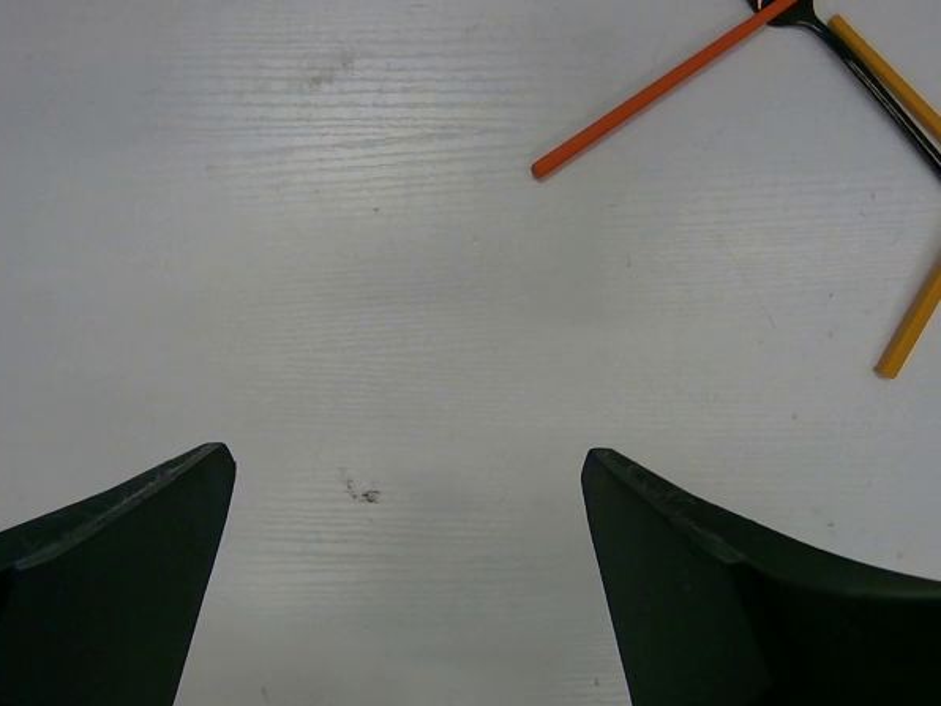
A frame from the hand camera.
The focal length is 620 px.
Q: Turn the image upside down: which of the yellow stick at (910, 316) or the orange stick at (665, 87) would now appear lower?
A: the orange stick
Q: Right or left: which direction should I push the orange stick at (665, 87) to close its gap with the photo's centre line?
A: left
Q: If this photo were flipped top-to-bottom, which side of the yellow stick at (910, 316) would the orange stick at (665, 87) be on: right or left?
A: left
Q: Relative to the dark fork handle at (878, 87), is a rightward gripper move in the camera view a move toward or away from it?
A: toward
